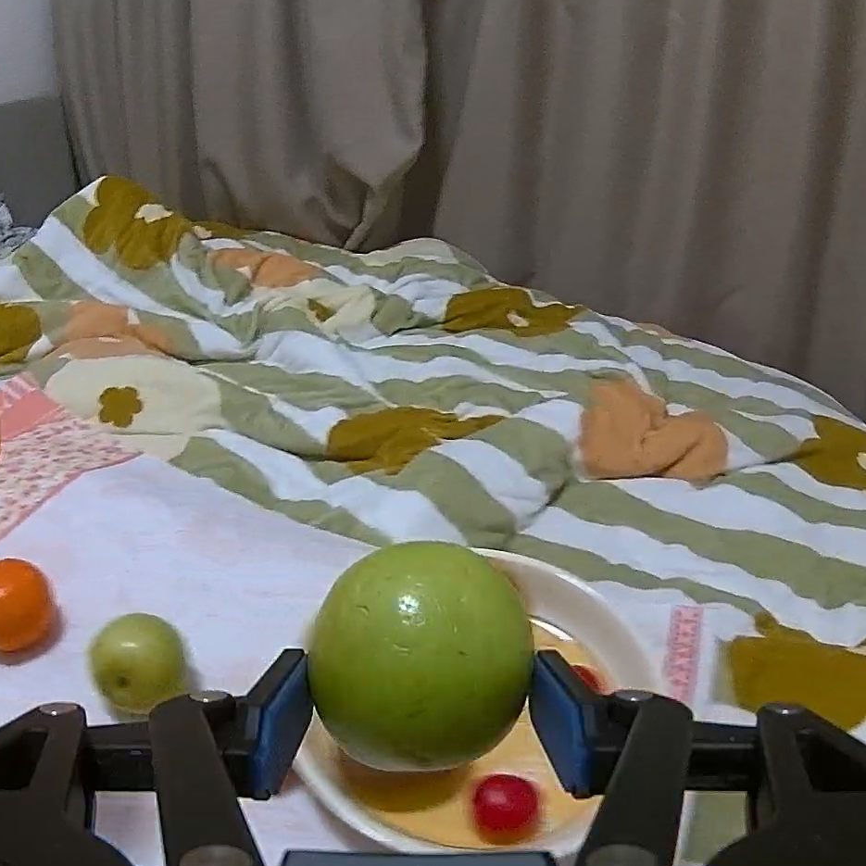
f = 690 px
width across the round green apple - 4.4 centimeters
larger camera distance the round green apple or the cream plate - the cream plate
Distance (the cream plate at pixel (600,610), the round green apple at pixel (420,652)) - 28.9 centimeters
